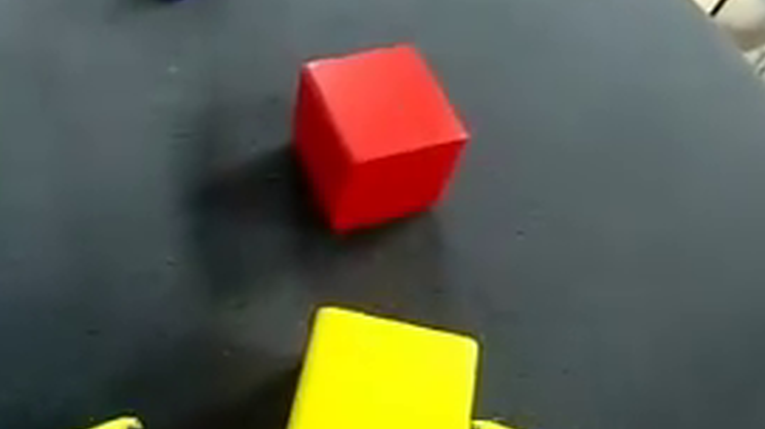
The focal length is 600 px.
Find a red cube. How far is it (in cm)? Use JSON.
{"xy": [376, 131], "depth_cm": 13.0}
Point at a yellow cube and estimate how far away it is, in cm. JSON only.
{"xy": [382, 407], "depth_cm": 9.8}
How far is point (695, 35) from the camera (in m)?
0.220
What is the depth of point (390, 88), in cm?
13.7
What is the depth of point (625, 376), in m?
0.133
